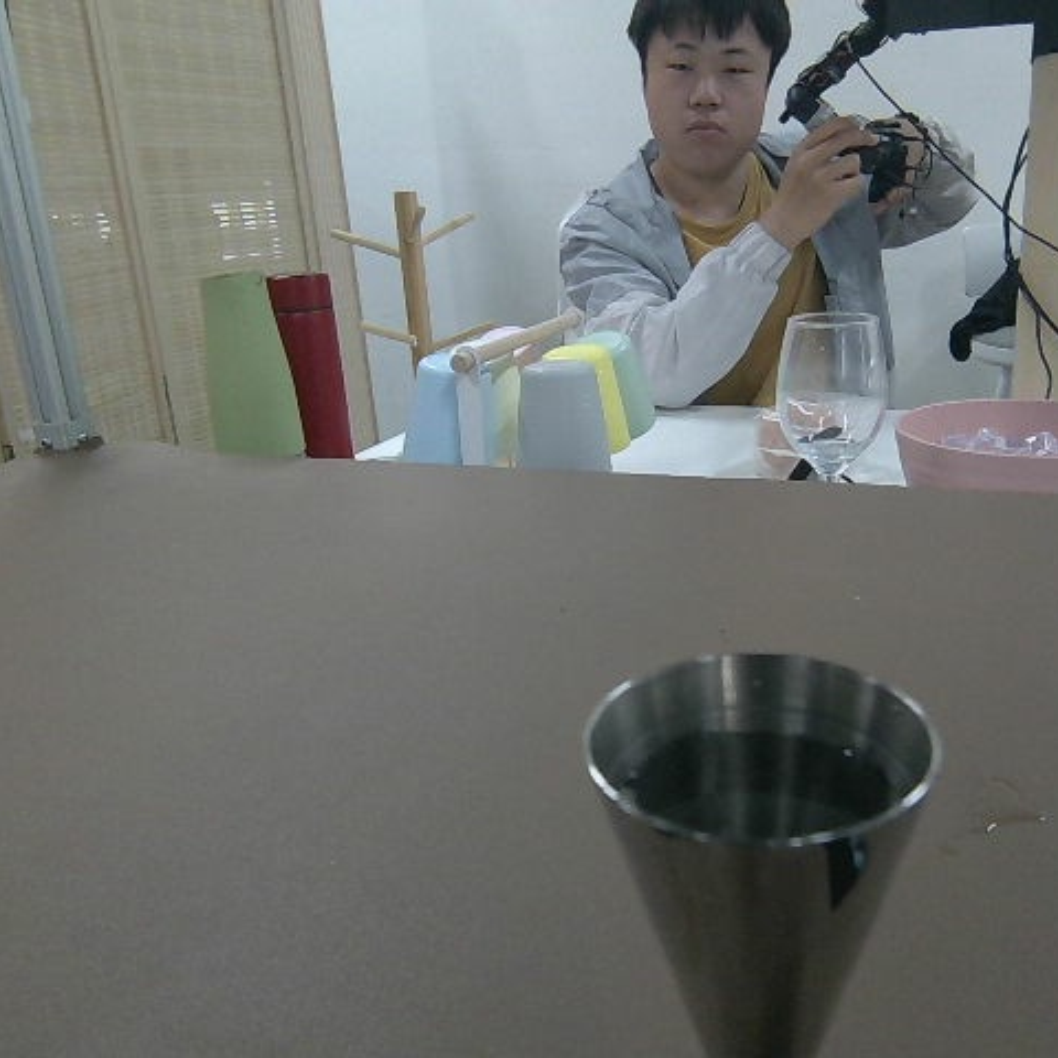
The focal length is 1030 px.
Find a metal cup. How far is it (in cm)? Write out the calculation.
Position in the image: (765, 781)
Edges: (723, 657), (851, 966)
Apparent span = sqrt((851 - 723)**2 + (966 - 657)**2) = 334 px
Physical span ~ 4.7 cm
Distance = focal length * physical span / apparent span = 1030 * 4.7 / 334 = 14.5 cm
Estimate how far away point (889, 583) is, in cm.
48.8
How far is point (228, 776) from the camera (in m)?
0.351
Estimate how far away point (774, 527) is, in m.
0.571
